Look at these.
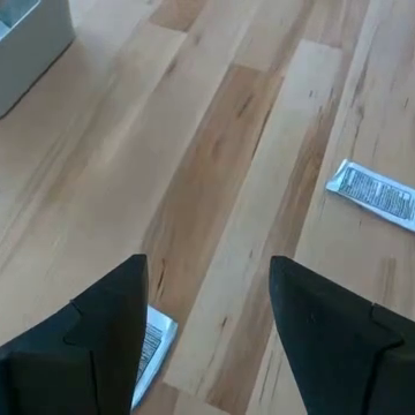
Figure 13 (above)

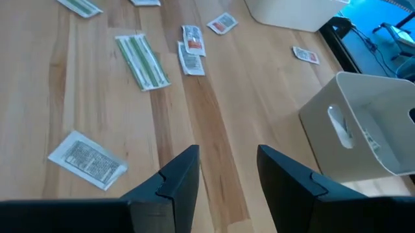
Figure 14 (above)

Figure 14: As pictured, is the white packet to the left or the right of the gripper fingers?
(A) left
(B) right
(A) left
